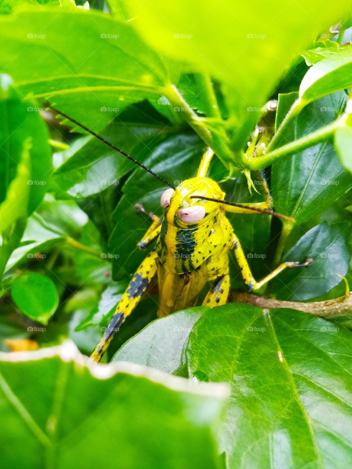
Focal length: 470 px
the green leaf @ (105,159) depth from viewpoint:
110 mm
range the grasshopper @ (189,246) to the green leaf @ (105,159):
29 mm
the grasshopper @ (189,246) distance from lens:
102 mm
